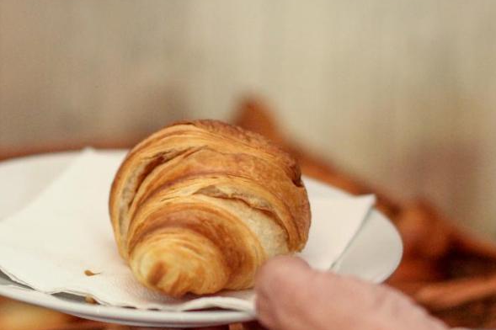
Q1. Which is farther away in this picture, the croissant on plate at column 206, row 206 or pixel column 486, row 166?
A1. pixel column 486, row 166

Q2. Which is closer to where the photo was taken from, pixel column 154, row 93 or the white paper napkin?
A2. the white paper napkin

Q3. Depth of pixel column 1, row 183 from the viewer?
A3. 67.7 cm

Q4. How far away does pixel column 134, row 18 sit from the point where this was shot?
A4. 97.8 cm

